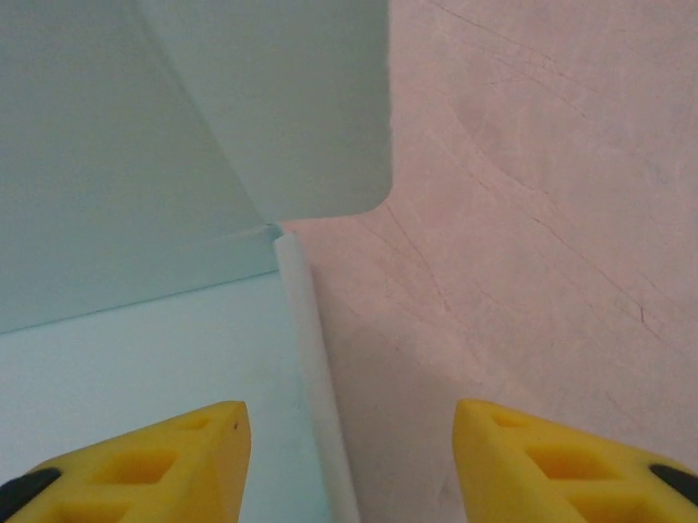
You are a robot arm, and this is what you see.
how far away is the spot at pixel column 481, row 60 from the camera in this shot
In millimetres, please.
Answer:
About 176mm.
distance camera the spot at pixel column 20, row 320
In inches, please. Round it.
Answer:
About 6in.
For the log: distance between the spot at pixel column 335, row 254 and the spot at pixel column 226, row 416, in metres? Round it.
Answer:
About 0.09m.
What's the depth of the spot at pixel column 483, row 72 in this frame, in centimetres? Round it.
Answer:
About 17cm.
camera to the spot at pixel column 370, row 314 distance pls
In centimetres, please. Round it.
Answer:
About 16cm.
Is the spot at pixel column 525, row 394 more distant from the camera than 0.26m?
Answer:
No.
